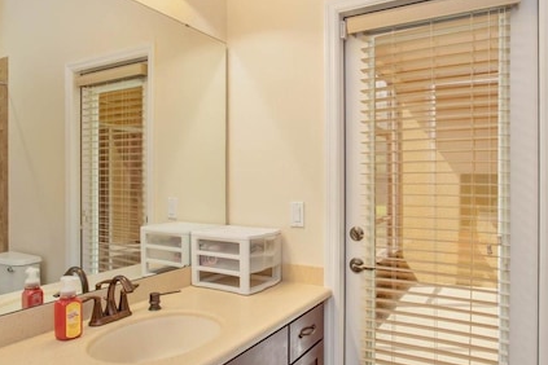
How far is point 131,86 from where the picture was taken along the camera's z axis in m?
1.66

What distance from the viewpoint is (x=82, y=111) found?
1.45 meters

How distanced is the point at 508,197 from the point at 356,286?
2.33 feet

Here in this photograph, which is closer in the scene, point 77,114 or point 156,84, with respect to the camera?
point 77,114

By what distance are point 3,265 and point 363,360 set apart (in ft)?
4.62

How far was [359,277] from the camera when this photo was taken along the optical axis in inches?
70.1

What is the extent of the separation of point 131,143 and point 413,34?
1.23 meters

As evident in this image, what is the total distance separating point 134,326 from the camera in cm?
137

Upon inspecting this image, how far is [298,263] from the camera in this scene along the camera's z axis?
185 cm

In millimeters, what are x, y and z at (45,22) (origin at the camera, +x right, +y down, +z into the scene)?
(-744, -522, 1352)

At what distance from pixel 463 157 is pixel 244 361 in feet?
3.58

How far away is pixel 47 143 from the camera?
1332mm

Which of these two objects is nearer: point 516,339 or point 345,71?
point 516,339

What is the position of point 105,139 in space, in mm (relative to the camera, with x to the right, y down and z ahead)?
(-634, -163, 1549)

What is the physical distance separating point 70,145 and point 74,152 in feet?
0.08

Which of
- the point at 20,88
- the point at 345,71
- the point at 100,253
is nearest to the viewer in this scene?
the point at 20,88

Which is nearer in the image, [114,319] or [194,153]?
[114,319]

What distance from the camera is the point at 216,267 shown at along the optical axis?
1766 millimetres

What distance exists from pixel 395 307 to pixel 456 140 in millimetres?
721

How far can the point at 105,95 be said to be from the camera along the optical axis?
5.09 ft

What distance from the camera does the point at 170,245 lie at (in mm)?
1777

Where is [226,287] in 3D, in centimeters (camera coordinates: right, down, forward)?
(-20, 45, 173)

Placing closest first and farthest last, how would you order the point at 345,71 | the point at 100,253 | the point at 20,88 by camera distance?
the point at 20,88
the point at 100,253
the point at 345,71
